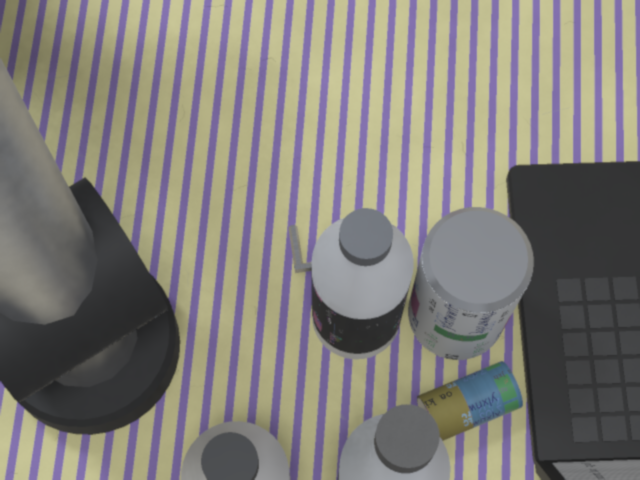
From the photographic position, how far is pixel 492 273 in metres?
0.712

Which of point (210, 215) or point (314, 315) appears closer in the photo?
point (314, 315)

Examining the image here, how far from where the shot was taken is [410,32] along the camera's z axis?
90.4 centimetres

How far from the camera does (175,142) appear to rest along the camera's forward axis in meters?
0.873

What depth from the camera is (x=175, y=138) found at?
87.4 cm

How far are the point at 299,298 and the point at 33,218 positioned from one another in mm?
297

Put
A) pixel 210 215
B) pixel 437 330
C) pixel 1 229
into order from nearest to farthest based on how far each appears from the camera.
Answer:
pixel 1 229, pixel 437 330, pixel 210 215

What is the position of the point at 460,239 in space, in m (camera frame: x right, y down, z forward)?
(0.083, 0.000, 0.719)

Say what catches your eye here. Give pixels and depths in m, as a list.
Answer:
- can (468, 282): 0.710 m
- bottle (360, 284): 0.696 m

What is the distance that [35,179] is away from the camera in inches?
21.75

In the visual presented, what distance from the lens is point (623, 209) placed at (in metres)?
0.844

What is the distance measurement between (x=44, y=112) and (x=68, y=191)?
0.289 metres

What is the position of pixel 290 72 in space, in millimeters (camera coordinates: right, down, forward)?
(-22, -123, 892)

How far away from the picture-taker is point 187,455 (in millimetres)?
683

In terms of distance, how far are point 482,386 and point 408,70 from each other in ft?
0.817

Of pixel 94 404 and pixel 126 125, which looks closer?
pixel 94 404

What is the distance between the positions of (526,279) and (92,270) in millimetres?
251

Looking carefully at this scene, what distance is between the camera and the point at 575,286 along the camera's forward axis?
0.824 meters
